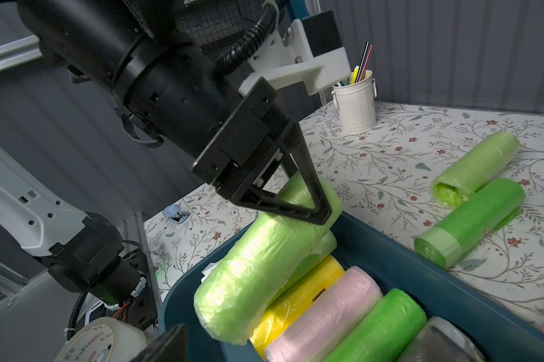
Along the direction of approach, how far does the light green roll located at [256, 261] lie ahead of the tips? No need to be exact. Estimated 7 cm.
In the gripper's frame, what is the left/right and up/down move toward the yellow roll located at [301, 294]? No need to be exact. Move the gripper 1 cm left and 12 cm down.
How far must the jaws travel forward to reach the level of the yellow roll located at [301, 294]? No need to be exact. Close to 14 cm.
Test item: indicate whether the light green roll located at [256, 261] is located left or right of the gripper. From what I can see, left.
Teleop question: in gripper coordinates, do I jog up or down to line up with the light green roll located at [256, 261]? You'd move down.
